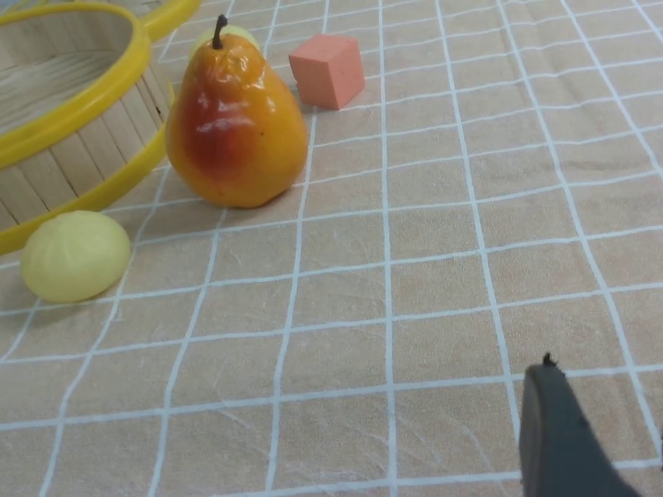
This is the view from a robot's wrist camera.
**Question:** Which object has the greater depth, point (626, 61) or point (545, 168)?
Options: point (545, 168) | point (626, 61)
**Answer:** point (626, 61)

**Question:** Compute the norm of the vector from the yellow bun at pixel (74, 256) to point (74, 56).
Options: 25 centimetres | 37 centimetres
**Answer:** 25 centimetres

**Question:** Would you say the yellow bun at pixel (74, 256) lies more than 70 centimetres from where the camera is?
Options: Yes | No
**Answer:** No

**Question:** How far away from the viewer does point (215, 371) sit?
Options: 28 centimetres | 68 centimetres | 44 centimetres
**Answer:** 28 centimetres

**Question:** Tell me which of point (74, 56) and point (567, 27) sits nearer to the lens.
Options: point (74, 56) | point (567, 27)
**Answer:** point (567, 27)

